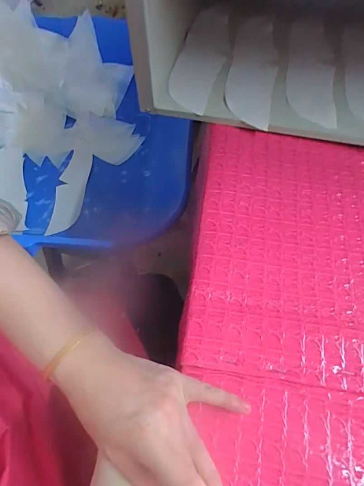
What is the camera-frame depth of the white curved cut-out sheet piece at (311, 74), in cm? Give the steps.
Edge pixels: (308, 19), (311, 122)
Actual size across the line of sight ≈ 13.7 cm
Size in pixels = √((311 - 308)² + (122 - 19)²) = 103 px
Focal length ≈ 330 px
Depth = focal length × actual size / size in pixels = 330 × 13.7 / 103 = 43.9 cm
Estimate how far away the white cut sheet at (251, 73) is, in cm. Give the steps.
Edge pixels: (263, 16), (244, 123)
Actual size across the line of sight ≈ 14.6 cm
Size in pixels = √((263 - 244)² + (123 - 16)²) = 109 px
Depth = focal length × actual size / size in pixels = 330 × 14.6 / 109 = 44.2 cm
